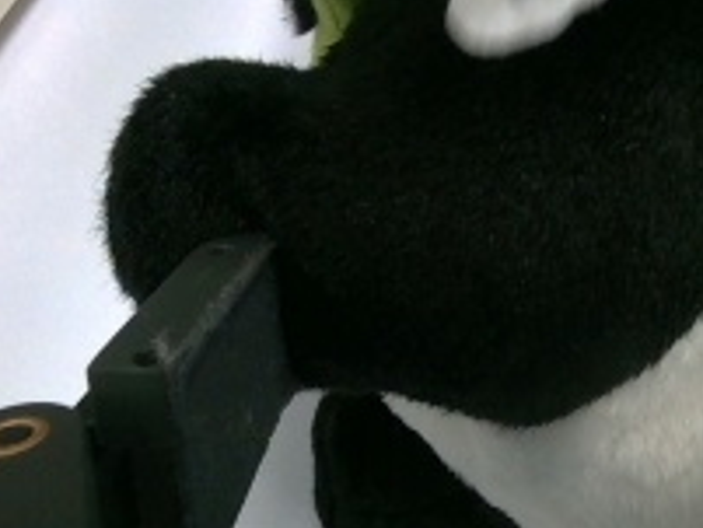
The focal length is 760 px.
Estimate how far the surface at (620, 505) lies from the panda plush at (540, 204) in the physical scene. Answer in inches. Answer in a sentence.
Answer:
The distance from the panda plush at (540, 204) to the surface at (620, 505) is 1.7 in.
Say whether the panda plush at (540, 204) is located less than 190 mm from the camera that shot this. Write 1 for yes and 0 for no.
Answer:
1
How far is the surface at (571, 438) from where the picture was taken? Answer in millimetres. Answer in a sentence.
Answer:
The surface at (571, 438) lies at roughly 96 mm from the camera.
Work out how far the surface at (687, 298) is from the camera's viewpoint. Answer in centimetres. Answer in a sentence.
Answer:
The z-distance from the camera to the surface at (687, 298) is 8.4 cm.
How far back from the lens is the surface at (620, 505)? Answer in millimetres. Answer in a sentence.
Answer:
Looking through the camera, the surface at (620, 505) is about 98 mm away.
